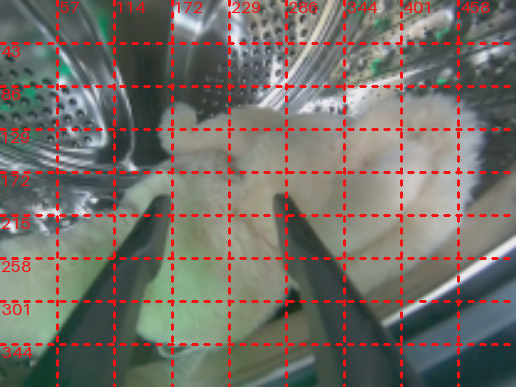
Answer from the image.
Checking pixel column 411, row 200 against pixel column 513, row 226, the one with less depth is pixel column 513, row 226.
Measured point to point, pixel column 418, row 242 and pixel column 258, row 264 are 7.4 cm apart.
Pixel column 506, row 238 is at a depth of 11.0 cm.
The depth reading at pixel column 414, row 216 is 13.1 cm.
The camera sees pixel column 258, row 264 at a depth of 12.9 cm.
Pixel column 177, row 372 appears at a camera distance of 11.6 cm.
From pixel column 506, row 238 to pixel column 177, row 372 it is 14.7 cm.
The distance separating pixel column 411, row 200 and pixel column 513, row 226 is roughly 3.7 cm.
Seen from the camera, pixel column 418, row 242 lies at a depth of 12.9 cm.
